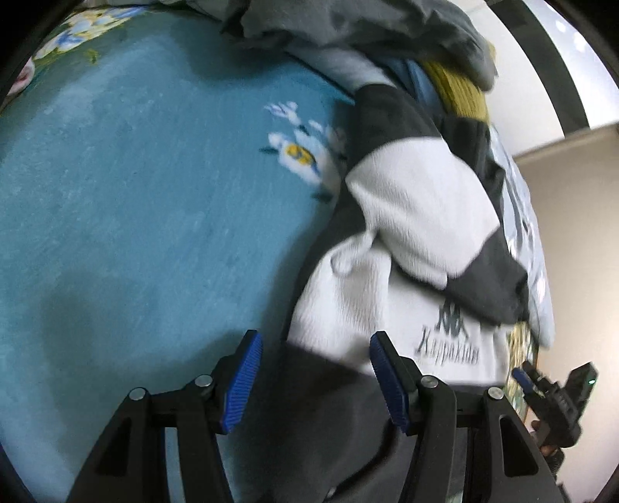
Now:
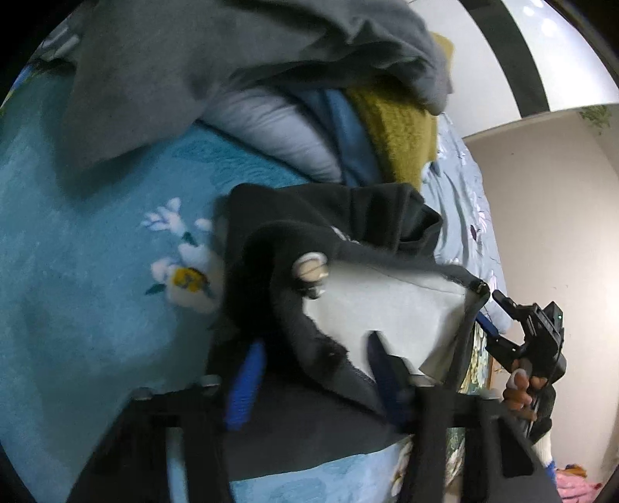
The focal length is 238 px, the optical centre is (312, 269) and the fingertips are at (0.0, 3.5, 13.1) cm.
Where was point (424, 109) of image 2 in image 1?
[476, 85]
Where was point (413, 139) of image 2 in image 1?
[472, 103]
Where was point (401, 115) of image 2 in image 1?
[461, 83]
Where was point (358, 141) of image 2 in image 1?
[431, 97]
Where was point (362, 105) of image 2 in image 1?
[432, 72]
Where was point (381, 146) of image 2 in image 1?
[449, 103]
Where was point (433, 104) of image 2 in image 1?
[483, 79]
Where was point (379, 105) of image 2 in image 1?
[445, 73]
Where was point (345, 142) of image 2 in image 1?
[422, 97]
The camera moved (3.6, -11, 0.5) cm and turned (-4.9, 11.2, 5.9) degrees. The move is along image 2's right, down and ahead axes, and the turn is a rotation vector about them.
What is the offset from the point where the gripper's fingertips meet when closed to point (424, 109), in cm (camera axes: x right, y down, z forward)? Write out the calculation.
Match in image 1: (476, 85)
Lens distortion: too large to triangulate
Estimated depth ≈ 19.5 cm
Right of the camera ≈ 12.3 cm
Down from the camera ≈ -17.5 cm
Offset = (right, down, depth) − fingertips = (12.3, -17.5, 19.5) − (0.0, 3.5, 13.1) = (12.3, -21.0, 6.4) cm
Between the fingers? no
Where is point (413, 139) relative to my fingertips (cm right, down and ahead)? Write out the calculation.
Match in image 1: (472, 103)
Lens distortion: too large to triangulate
Estimated depth ≈ 20.9 cm
Right of the camera ≈ 10.7 cm
Down from the camera ≈ -13.9 cm
Offset = (right, down, depth) − fingertips = (10.7, -13.9, 20.9) − (0.0, 3.5, 13.1) = (10.7, -17.4, 7.8) cm
Between the fingers? no
